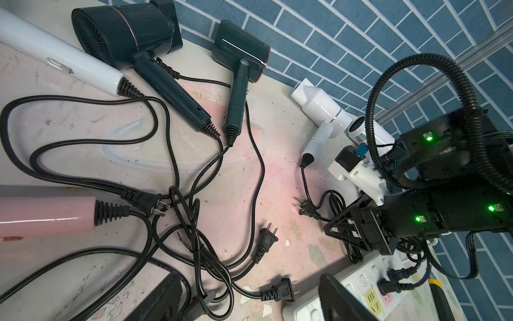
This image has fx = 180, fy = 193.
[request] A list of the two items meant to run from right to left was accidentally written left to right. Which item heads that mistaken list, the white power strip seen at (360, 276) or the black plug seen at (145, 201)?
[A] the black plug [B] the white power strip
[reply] A
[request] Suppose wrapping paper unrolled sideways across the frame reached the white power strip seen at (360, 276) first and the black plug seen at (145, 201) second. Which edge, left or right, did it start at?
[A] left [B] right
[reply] B
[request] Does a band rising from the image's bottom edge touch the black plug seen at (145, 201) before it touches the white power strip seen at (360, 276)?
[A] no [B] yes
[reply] A
